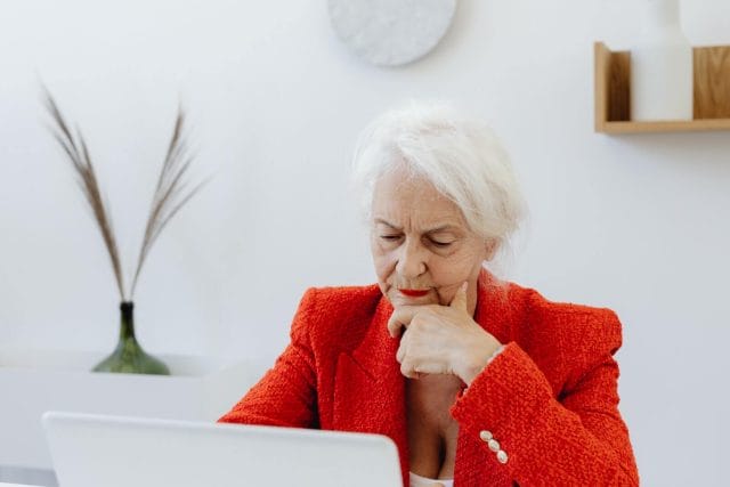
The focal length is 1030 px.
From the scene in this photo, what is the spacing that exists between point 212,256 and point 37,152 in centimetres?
61

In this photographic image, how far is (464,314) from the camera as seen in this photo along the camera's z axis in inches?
53.6

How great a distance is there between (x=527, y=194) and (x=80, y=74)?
4.18 ft

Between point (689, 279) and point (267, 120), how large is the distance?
1116 millimetres

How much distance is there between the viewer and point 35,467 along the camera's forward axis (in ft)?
8.80

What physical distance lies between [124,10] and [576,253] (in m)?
1.36

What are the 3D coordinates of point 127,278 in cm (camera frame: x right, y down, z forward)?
(-65, 10, 282)

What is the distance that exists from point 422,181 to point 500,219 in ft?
0.38

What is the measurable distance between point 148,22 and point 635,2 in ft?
4.14

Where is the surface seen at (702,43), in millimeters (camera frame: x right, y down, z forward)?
(753, -446, 2305)

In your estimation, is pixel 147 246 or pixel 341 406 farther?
pixel 147 246

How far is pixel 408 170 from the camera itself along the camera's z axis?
134 cm

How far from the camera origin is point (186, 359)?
276 centimetres

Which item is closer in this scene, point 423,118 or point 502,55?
point 423,118

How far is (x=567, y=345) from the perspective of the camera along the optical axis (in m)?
1.40

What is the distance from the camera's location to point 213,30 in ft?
8.84

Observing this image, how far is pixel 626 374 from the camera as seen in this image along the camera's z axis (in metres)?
2.43

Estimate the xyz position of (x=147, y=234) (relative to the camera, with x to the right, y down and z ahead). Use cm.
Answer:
(-57, -2, 270)

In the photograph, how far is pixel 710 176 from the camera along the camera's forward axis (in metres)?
2.33

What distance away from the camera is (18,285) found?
296cm

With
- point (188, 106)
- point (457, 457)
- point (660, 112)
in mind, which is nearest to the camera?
point (457, 457)

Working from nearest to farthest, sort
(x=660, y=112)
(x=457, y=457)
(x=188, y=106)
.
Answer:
(x=457, y=457) → (x=660, y=112) → (x=188, y=106)

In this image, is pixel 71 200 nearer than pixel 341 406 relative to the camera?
No
